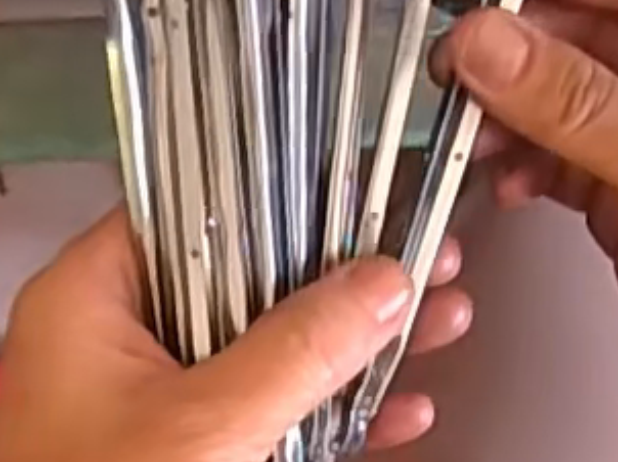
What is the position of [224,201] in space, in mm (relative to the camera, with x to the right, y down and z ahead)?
(-18, -6, 251)

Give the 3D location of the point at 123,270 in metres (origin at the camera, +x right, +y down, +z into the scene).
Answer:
(-0.039, 0.009, 0.255)

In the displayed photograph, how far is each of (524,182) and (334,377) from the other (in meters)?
0.07

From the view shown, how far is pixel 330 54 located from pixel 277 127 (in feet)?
0.06

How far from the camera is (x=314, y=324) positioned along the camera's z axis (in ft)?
0.78

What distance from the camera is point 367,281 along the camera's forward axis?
249mm

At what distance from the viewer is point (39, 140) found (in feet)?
1.12

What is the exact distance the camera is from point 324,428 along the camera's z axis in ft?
0.87

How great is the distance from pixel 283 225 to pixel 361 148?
2.4 centimetres

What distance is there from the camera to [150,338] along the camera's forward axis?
24.8cm

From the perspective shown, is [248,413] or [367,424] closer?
[248,413]

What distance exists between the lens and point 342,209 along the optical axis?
0.846ft

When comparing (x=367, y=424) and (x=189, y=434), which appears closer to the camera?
(x=189, y=434)

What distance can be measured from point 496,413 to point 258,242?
0.586 feet

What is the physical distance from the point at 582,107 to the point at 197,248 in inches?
3.35

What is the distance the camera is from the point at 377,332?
0.25 m

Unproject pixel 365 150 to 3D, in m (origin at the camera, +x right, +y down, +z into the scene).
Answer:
(0.012, -0.018, 0.259)

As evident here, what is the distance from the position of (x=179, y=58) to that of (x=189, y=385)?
6.8 cm

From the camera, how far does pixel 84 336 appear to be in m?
0.24

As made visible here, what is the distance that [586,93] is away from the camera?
238mm
